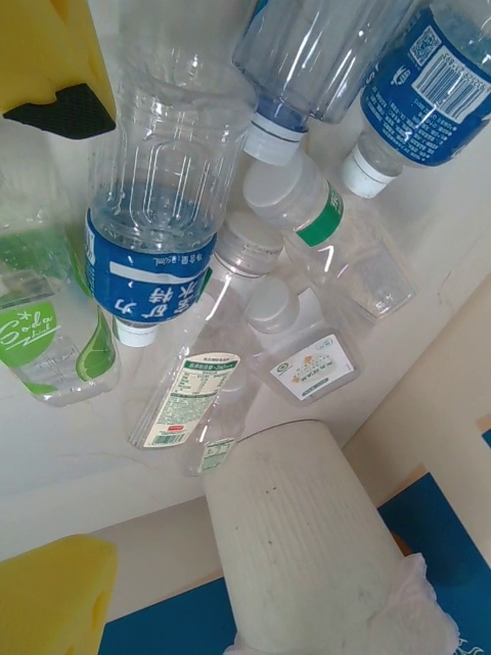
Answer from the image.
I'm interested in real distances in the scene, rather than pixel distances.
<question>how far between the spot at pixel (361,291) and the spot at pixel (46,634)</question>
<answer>About 25.1 centimeters apart.</answer>
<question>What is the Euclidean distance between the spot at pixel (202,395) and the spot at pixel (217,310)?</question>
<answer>Close to 7.1 centimeters.</answer>
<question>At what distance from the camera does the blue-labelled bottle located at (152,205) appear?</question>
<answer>The blue-labelled bottle located at (152,205) sits about 16.5 centimeters away.</answer>
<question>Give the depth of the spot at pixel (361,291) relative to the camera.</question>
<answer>It's roughly 27.6 centimeters from the lens.</answer>
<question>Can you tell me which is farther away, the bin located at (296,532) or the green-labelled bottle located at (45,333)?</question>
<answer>It would be the bin.</answer>
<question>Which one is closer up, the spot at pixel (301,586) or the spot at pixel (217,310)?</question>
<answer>The spot at pixel (217,310), by the look of it.</answer>
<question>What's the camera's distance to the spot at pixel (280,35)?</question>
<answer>Around 15.6 centimeters.</answer>
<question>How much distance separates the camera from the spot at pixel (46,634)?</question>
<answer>It's roughly 6.5 centimeters from the lens.</answer>
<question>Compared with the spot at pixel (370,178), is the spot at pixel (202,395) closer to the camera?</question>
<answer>No.</answer>
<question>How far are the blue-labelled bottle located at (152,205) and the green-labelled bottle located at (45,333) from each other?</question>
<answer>approx 8.7 centimeters</answer>
